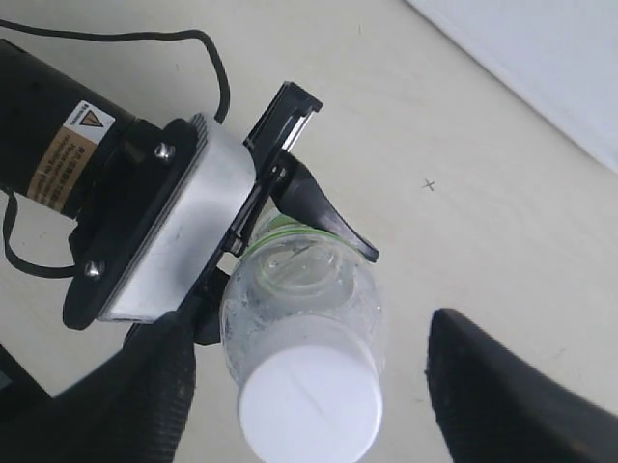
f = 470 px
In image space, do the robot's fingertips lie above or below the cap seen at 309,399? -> above
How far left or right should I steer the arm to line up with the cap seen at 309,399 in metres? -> left: 0.001 m
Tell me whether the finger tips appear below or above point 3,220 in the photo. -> below
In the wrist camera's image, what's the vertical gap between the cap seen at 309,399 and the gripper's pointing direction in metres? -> down: 0.019 m
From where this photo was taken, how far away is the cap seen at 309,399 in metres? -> 0.130 m
